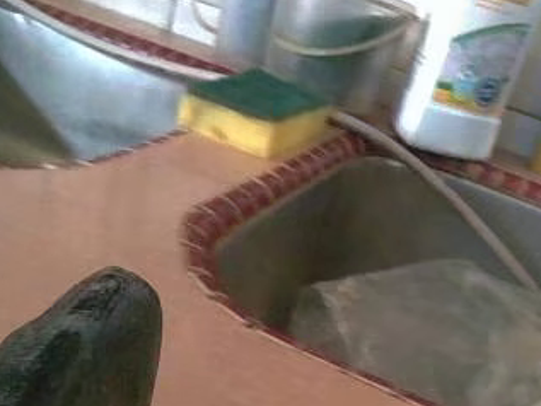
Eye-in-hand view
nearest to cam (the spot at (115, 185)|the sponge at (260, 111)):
the spot at (115, 185)
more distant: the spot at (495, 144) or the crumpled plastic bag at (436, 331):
the spot at (495, 144)
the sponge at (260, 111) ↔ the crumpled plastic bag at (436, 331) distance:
18.7 cm
